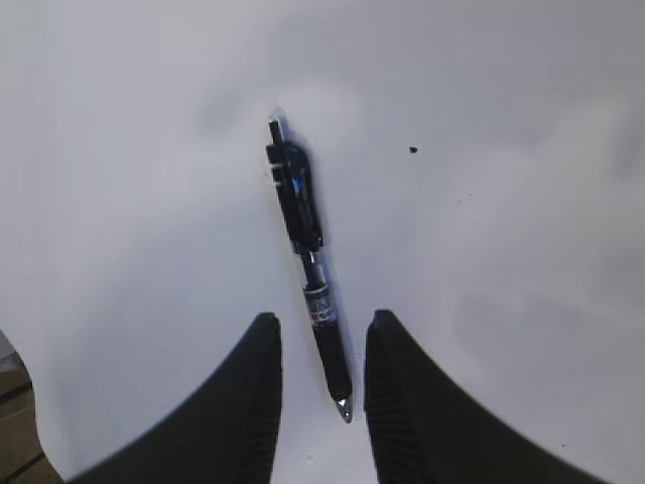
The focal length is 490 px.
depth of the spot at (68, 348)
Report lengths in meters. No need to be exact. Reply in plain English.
The spot at (68, 348) sits 0.25 meters from the camera.
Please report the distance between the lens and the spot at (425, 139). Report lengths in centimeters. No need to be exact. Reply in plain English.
The distance from the camera to the spot at (425, 139) is 21 centimeters.
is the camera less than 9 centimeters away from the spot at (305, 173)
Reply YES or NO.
NO
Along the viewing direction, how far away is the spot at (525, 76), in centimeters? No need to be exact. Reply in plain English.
The spot at (525, 76) has a depth from the camera of 20 centimeters.
